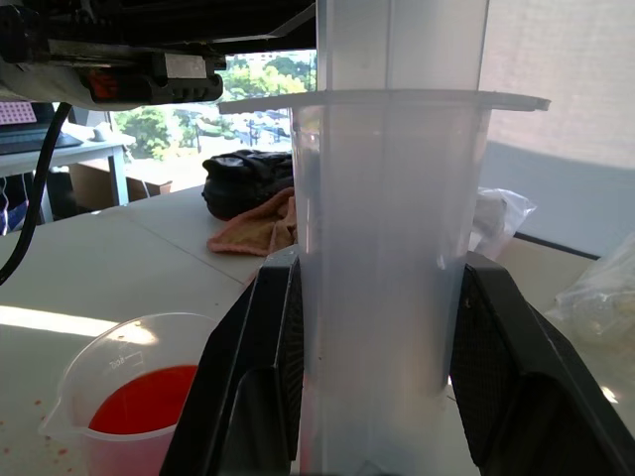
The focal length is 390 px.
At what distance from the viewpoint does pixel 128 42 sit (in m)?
0.105

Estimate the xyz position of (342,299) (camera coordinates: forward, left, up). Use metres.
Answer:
(0.079, -0.006, -0.013)

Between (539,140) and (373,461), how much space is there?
2.585 feet

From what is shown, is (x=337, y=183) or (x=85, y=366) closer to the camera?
(x=337, y=183)

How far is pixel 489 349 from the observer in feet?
0.213

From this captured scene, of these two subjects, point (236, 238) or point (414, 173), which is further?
point (236, 238)

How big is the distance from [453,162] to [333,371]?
0.050 m

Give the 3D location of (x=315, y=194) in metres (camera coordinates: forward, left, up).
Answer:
(0.075, 0.000, 0.008)

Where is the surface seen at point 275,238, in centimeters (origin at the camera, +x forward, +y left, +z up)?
(51.1, 4.8, -0.1)

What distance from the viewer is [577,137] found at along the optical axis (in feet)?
2.246

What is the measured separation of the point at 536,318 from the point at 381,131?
41 mm

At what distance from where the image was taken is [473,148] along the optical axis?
71 millimetres

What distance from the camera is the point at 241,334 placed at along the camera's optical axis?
0.065 metres

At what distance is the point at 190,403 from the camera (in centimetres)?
5.8

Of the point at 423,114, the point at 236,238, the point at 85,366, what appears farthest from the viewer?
the point at 236,238

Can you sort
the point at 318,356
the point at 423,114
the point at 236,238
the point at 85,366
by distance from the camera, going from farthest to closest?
the point at 236,238 → the point at 85,366 → the point at 318,356 → the point at 423,114

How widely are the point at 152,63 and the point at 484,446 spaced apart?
12.7 cm

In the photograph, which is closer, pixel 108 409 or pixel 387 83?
pixel 387 83

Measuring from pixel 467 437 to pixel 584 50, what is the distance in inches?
30.75

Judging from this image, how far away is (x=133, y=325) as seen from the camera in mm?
247

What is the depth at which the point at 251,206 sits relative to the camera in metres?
0.635

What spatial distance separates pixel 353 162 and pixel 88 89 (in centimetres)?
9.7

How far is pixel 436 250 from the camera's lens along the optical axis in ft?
0.245
